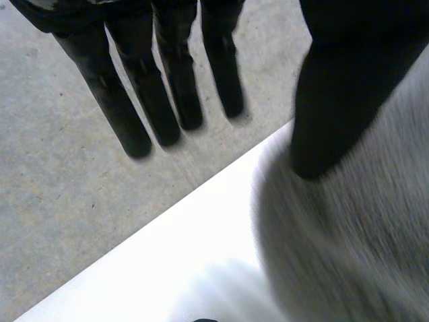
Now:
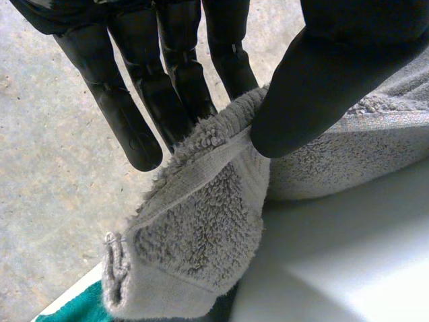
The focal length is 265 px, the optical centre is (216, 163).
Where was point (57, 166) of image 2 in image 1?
[19, 175]
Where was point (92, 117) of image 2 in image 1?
[67, 122]
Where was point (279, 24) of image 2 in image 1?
[276, 45]
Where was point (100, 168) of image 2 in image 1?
[69, 179]
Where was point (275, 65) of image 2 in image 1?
[270, 85]
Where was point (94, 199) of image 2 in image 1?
[60, 214]
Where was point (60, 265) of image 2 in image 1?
[9, 289]
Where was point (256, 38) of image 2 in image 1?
[252, 56]
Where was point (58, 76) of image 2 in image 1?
[31, 74]
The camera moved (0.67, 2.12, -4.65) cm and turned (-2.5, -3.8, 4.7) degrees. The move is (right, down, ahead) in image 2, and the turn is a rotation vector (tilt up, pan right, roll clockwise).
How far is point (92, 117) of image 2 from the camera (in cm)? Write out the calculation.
Same point in image 1: (67, 122)
Lens distortion: small
Corrected for the turn = (67, 122) rotated by (2.5, 3.8, -4.7) degrees = (85, 123)
Disparity in x = 85 - 92 = -7 px, too small to triangulate
Depth by eye ≈ 57.8 cm
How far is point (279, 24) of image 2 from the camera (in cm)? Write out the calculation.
Same point in image 1: (276, 45)
Lens distortion: small
Corrected for the turn = (276, 45) rotated by (2.5, 3.8, -4.7) degrees = (285, 23)
Disparity in x = 285 - 279 = 6 px, too small to triangulate
Depth by eye ≈ 73.7 cm
